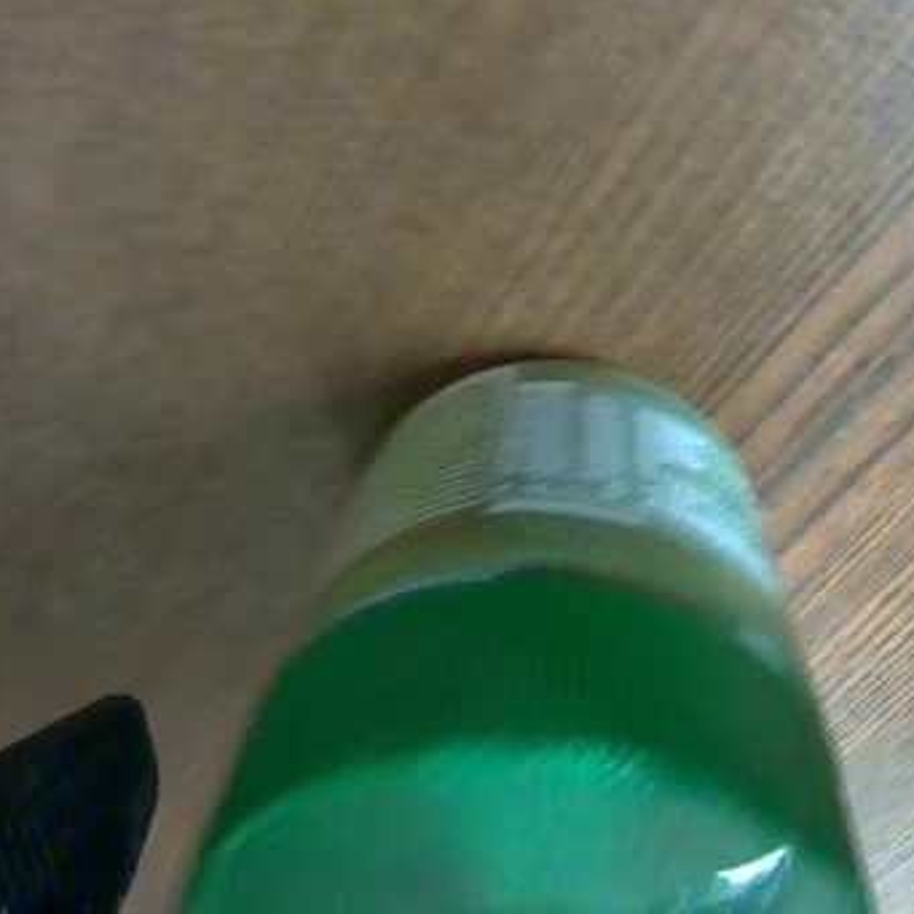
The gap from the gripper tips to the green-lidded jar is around 0.029 metres.
